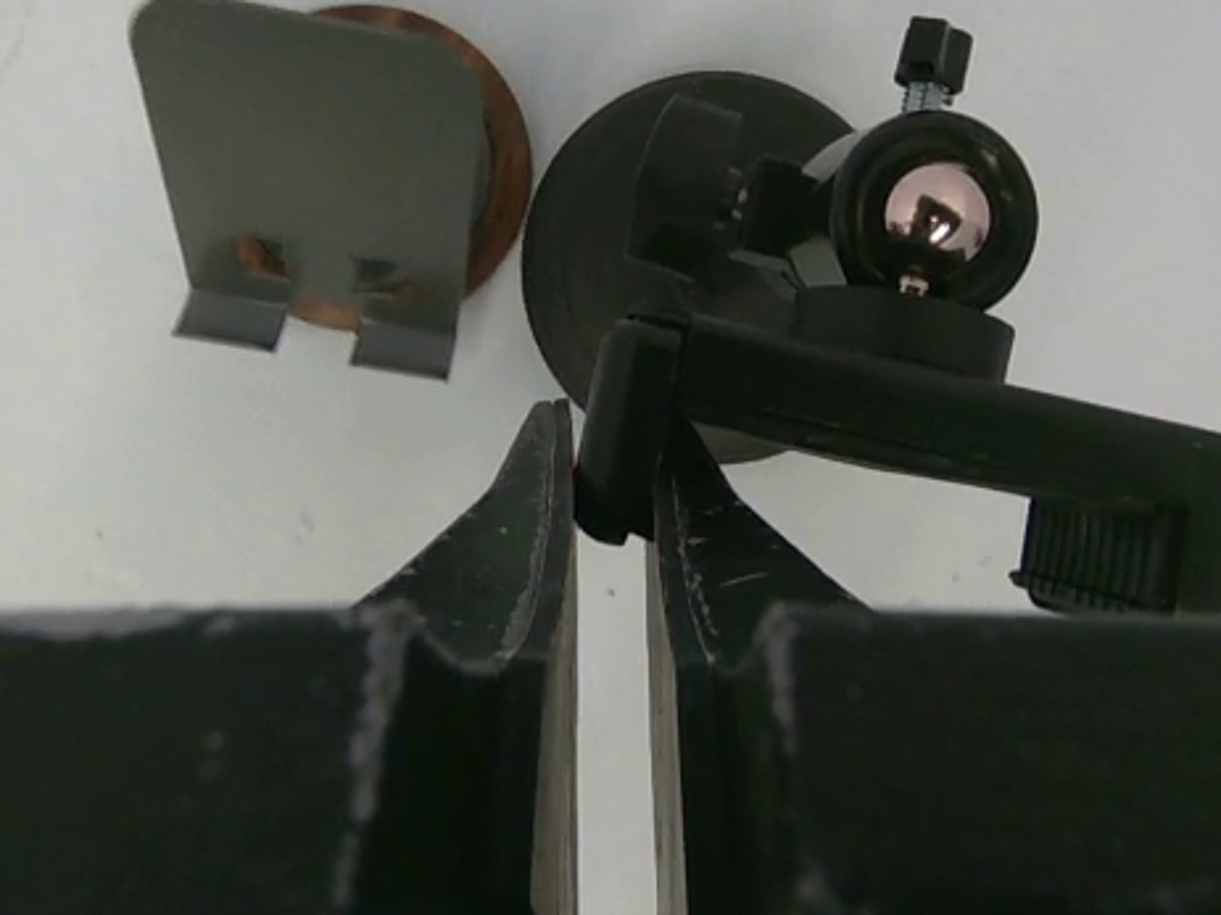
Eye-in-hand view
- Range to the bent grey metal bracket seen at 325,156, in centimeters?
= 21.6
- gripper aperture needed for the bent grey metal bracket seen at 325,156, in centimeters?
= 6.7
